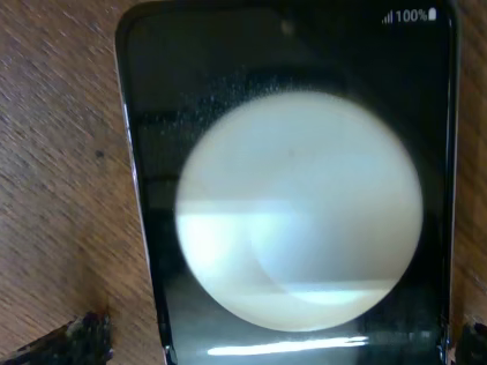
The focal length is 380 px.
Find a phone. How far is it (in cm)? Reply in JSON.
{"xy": [269, 86], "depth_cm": 9.0}
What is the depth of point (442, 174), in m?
0.097
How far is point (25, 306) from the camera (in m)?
0.108
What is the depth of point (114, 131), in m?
0.099
